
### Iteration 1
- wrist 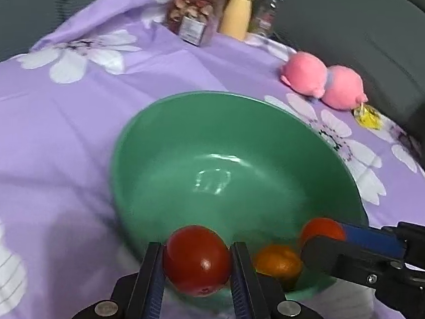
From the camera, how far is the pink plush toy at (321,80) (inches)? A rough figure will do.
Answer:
21 in

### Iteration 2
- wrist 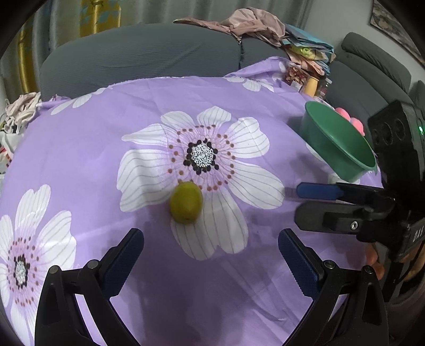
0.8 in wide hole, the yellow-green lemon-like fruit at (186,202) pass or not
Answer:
no
